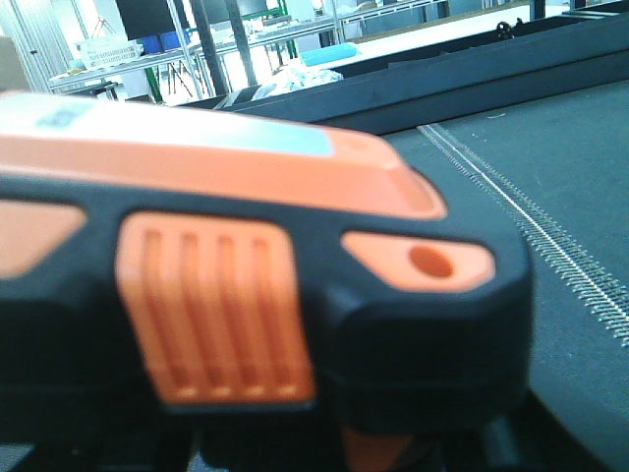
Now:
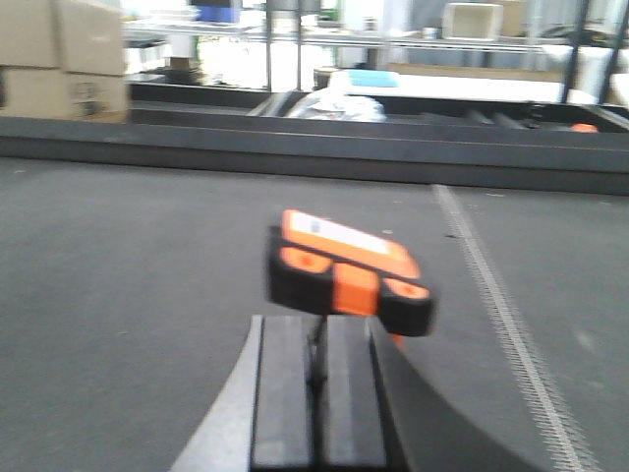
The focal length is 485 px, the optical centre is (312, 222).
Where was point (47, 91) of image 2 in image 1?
out of view
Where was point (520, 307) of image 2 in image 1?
[588, 239]
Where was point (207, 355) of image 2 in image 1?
hidden
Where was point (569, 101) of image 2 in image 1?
[544, 14]
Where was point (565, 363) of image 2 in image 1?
out of view
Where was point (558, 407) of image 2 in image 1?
out of view
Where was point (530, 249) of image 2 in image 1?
[568, 162]
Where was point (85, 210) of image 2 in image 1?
out of view
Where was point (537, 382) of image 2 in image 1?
out of view
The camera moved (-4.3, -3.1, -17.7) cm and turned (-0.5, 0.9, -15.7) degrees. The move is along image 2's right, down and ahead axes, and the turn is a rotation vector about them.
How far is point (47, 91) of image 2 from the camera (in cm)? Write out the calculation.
Same point in image 1: out of view, so can't triangulate
Estimated depth ≈ 89.3 cm
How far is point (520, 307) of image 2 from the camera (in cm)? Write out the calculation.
Same point in image 1: (588, 239)
Lens distortion: small
Corrected for the turn = (588, 239) rotated by (0.5, -0.9, 15.7) degrees = (564, 307)
Disparity in x = 564 − 520 = 44 px
Pixels from centre = 564 − 312 = 252 px
Depth = (focal length × move right − pixels from centre × move ahead) / disparity = (485 × (-4.3) − 252 × (-17.7)) / 44 = (-2085.5 − (-4460.4)) / 44 = 2374.9 / 44 = 54.0 cm
